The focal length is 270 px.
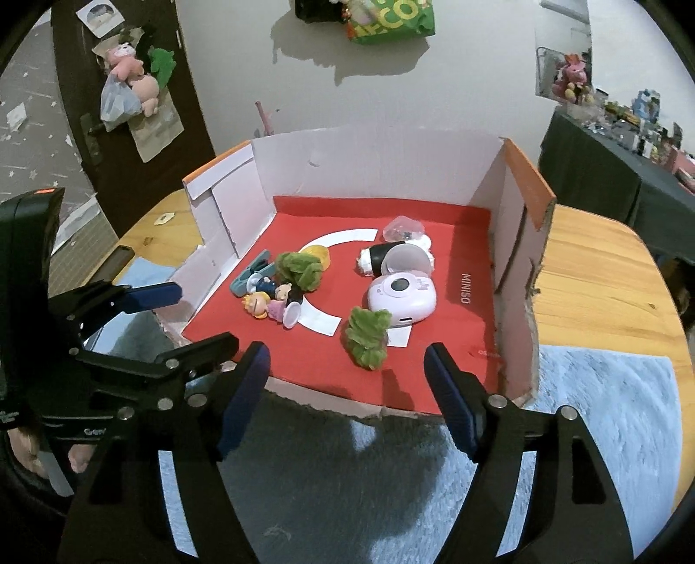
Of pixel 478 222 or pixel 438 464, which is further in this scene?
pixel 478 222

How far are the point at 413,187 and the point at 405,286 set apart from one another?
117mm

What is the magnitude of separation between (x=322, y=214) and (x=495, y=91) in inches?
41.47

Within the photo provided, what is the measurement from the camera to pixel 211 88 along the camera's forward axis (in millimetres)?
1073

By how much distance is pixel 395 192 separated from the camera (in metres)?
0.26

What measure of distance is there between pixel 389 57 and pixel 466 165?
1001mm

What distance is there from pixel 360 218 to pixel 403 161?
0.08 m

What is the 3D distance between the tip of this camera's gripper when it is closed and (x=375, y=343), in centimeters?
4.1

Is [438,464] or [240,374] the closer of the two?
[240,374]

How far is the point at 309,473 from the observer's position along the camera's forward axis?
0.424 feet

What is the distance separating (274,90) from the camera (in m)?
1.04

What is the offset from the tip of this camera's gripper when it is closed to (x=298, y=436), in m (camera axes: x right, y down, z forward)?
(-0.031, 0.063, 0.018)

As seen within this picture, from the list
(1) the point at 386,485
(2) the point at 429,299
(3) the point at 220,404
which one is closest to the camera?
(3) the point at 220,404

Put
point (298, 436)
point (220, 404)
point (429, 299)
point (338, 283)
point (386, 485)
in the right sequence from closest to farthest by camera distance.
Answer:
point (220, 404), point (386, 485), point (298, 436), point (429, 299), point (338, 283)

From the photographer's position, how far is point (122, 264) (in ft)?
1.11

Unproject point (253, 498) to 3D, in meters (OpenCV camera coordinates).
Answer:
(-0.058, 0.137, 0.117)

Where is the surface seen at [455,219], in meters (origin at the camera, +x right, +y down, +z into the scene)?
(0.112, -0.060, 0.254)

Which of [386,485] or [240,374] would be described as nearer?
[240,374]

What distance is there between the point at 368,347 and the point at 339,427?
0.181ft

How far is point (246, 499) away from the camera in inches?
4.58

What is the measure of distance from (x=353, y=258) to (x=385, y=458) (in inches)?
6.92

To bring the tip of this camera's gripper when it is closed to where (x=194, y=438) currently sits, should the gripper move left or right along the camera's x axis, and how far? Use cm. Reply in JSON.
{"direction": "left", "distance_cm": 4.1}

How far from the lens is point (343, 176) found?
0.876 ft

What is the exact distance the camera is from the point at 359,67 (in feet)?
2.88

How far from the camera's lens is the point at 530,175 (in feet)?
0.42

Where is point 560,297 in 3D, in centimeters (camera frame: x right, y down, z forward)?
(19.9, 1.8, 19.1)

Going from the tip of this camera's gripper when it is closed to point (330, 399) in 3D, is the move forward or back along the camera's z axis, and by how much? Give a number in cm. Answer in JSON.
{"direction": "forward", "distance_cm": 2.6}
